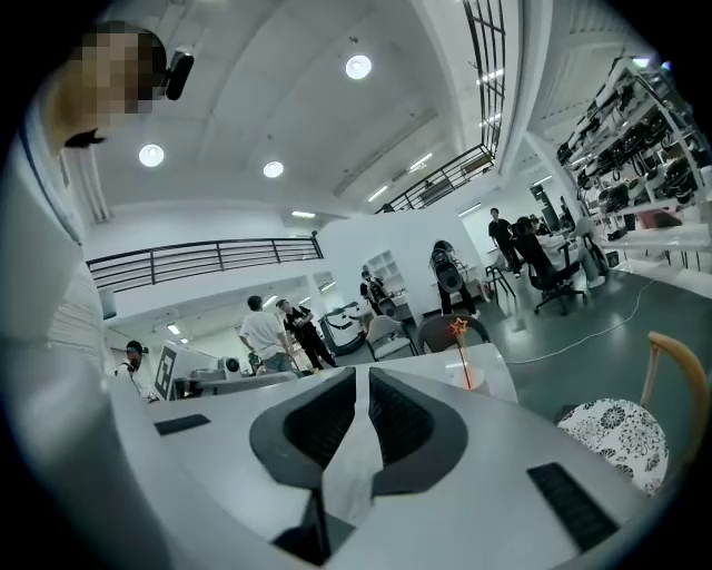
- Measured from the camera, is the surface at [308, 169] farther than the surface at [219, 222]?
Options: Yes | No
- Yes
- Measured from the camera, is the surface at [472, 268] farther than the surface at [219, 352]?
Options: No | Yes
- No
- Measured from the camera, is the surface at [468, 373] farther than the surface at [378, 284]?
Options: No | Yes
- No
